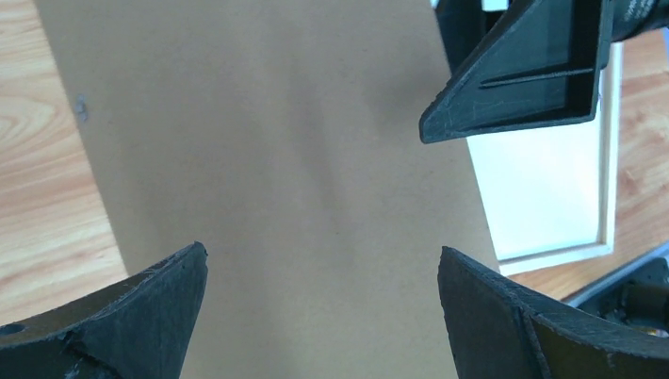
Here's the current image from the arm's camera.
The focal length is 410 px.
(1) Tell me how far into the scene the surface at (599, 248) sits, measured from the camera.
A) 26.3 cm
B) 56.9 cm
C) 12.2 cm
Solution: B
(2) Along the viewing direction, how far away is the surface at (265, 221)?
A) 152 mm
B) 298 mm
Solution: B
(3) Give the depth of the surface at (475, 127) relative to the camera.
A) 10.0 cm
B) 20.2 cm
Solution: B
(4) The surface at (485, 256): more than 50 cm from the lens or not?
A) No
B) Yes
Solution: A
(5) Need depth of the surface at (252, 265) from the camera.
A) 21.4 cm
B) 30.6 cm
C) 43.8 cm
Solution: B
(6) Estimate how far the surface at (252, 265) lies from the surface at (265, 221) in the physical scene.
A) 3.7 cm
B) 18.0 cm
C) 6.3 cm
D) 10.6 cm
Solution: A
